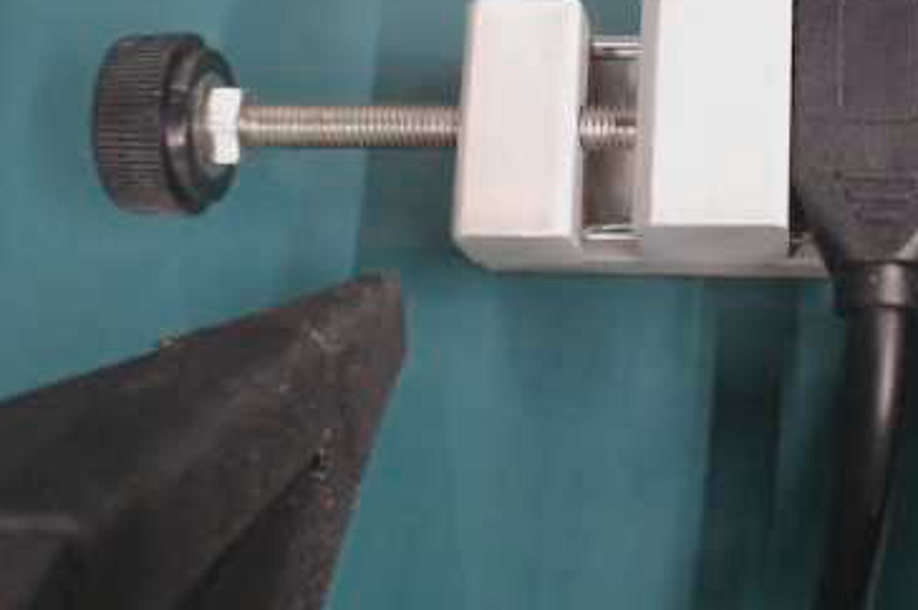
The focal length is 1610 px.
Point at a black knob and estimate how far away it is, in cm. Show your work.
Pixel: (152, 86)
Edges: (163, 36), (163, 212)
Span in pixels = 212 − 36 = 176 px
True span ≈ 1.7 cm
Depth = focal length × true span / span in pixels = 1610 × 1.7 / 176 = 15.6 cm
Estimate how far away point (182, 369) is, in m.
0.125
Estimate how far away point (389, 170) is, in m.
0.177
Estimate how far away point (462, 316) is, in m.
0.173
